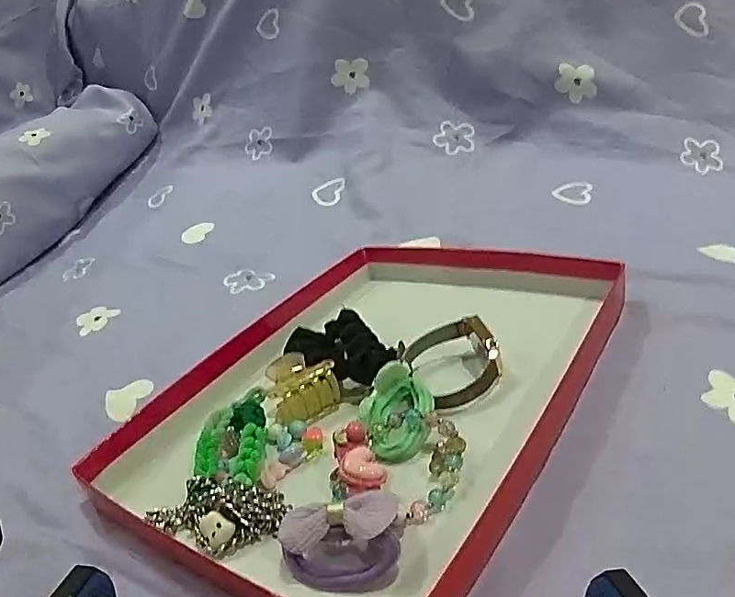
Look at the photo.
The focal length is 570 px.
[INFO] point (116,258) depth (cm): 57.3
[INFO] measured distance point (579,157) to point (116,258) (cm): 48.3
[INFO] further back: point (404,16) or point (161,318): point (404,16)
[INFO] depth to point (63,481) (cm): 28.7
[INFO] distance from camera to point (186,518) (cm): 23.9
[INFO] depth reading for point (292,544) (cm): 19.8
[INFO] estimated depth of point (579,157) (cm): 50.3
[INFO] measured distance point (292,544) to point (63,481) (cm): 17.6
